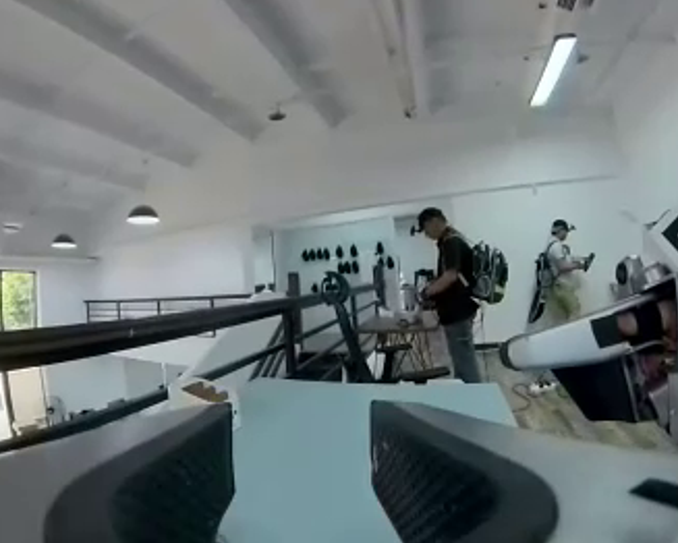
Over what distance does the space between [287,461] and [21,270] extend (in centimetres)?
700.5

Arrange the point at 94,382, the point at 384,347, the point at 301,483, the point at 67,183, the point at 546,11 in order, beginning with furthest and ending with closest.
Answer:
1. the point at 94,382
2. the point at 67,183
3. the point at 546,11
4. the point at 384,347
5. the point at 301,483

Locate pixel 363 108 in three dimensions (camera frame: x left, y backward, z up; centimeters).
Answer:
(-42.1, -454.6, 253.9)

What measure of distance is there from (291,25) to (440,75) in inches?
81.16

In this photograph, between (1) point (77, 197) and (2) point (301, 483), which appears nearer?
(2) point (301, 483)

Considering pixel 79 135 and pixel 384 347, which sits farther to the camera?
pixel 79 135

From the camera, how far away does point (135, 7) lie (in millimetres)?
2056

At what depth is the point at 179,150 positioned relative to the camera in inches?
194.17

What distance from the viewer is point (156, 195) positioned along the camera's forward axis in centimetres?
559.4

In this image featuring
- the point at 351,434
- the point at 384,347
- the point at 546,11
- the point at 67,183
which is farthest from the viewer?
the point at 67,183

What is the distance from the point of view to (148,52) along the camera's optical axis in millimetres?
2729

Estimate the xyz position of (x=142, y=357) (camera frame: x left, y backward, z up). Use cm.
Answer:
(370.4, -521.7, -169.1)

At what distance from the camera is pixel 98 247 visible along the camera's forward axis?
526.6cm

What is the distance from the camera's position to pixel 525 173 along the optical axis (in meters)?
4.082

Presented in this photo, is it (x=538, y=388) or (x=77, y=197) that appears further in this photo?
(x=77, y=197)

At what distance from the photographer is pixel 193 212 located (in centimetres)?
541.6

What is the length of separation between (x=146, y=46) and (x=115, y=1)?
0.735 metres

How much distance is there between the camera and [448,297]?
7.349 ft

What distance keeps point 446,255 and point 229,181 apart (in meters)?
4.346

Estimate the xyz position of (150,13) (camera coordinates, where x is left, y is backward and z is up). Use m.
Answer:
(1.810, -2.183, 2.540)

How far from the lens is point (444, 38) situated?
2.920 meters

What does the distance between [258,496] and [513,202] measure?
473.8cm

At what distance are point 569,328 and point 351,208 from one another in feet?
15.331
